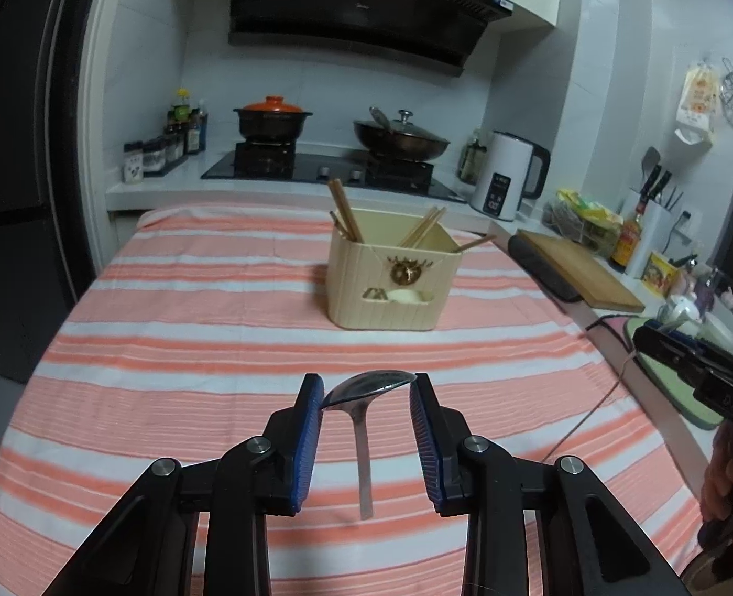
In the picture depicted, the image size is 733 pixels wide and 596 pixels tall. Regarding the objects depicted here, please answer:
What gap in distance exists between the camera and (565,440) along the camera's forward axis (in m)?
0.315

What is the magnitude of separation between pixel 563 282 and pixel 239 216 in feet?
2.267

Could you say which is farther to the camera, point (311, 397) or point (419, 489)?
point (419, 489)

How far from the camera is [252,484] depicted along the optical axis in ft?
0.212

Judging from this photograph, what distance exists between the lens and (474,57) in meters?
1.031

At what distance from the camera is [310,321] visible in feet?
1.397

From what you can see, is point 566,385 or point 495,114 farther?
point 495,114

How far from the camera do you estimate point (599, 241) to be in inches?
31.27

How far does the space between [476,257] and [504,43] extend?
1.068m

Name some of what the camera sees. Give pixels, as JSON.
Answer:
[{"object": "spoon", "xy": [368, 394]}]

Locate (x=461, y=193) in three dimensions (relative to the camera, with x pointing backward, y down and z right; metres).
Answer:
(-1.019, -0.352, 0.321)

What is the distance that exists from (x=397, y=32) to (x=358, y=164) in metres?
0.528

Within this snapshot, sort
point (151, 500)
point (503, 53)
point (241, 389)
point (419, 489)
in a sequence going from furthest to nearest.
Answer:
point (503, 53)
point (241, 389)
point (419, 489)
point (151, 500)

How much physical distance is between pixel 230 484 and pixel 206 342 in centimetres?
33.3

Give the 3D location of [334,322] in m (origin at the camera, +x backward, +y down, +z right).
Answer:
(-0.431, 0.032, -0.043)

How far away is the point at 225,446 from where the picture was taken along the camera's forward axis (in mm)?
255

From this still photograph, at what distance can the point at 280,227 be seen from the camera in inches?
25.65

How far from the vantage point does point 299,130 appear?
898 millimetres
